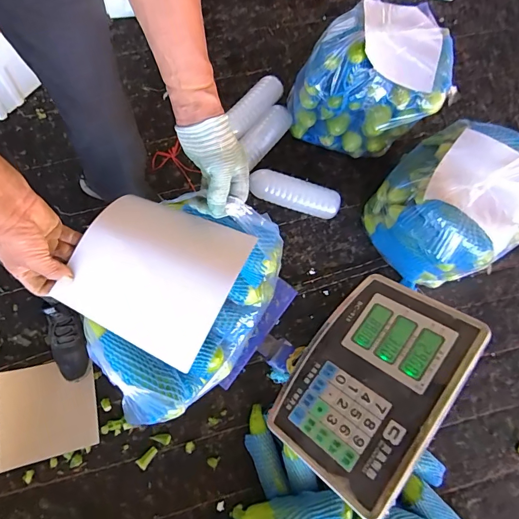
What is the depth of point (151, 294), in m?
0.51
